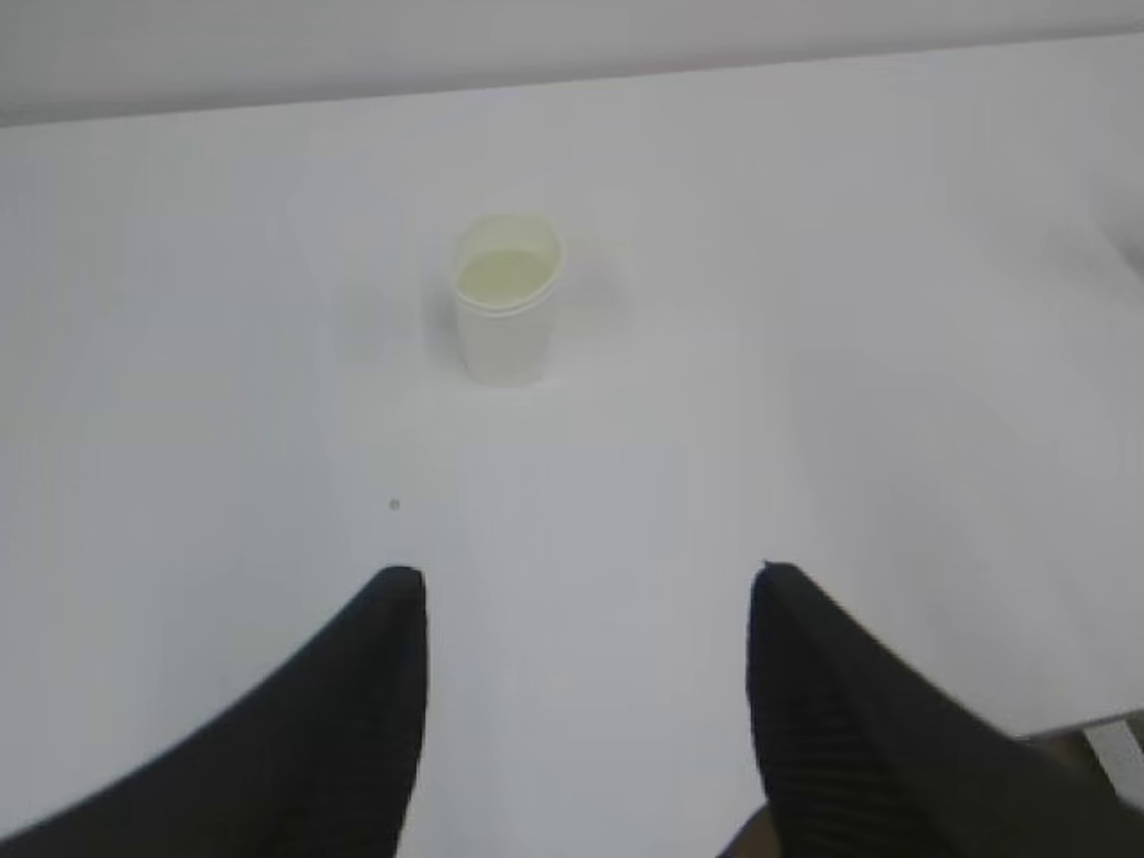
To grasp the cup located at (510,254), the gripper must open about 54 millimeters.
